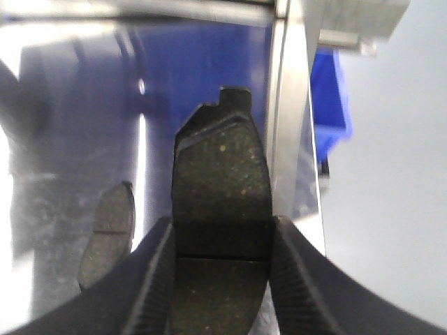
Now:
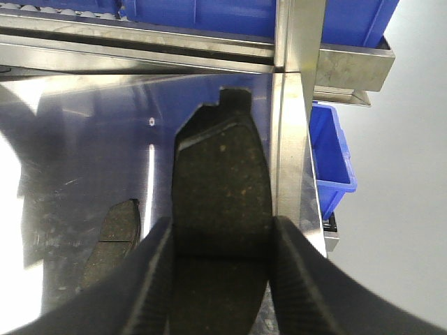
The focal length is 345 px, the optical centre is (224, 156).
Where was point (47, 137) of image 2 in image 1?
[28, 105]
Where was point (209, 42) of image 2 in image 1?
out of view
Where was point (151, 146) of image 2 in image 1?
[142, 116]
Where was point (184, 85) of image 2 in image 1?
[175, 39]
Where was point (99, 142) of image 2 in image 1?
[85, 112]
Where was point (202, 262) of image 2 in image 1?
moved
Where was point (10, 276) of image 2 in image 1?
[7, 267]
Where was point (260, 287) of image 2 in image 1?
on the gripper
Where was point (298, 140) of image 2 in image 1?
[300, 112]
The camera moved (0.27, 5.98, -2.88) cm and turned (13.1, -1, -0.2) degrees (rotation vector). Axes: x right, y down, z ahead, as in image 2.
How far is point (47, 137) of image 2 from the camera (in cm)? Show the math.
In image 1: (28, 105)
Lens distortion: small
Without the rotation = (28, 105) rotated by (-13.1, 1, 0.2) degrees = (37, 184)
Shift in y = 184 - 137 = 47 px
Pixels from centre = 184 - 156 = 28 px
Depth = (focal length · move down - pixels from centre · move ahead) / shift = (345 · 5.98 - 28 · (-2.88)) / 47 = (2063.1 - (-80.64)) / 47 = 2143.74 / 47 = 45.6 cm
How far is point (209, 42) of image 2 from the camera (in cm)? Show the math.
In image 1: out of view, so can't triangulate
Depth by eye ≈ 56.6 cm
